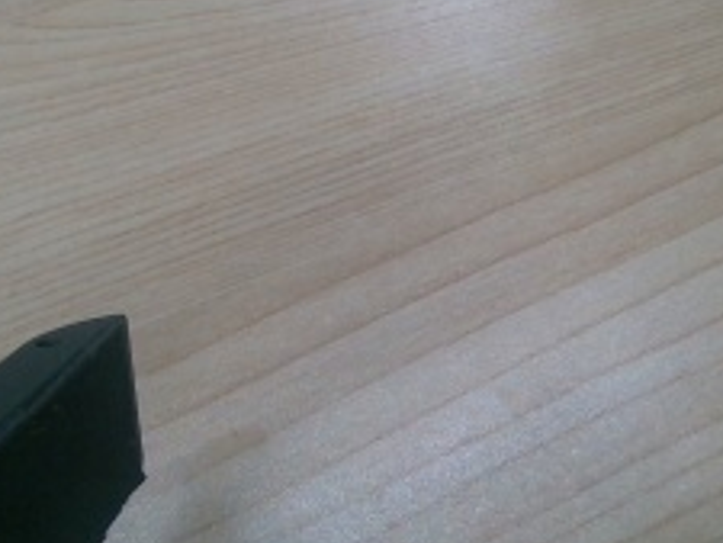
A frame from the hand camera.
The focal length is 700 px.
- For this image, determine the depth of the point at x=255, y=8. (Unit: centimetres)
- 17.5 cm
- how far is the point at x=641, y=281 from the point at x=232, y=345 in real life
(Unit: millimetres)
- 78 mm
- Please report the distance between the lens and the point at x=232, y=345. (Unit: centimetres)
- 12.9 cm
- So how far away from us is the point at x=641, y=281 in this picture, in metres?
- 0.133 m
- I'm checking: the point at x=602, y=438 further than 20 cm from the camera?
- no
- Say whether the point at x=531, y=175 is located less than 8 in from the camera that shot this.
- yes
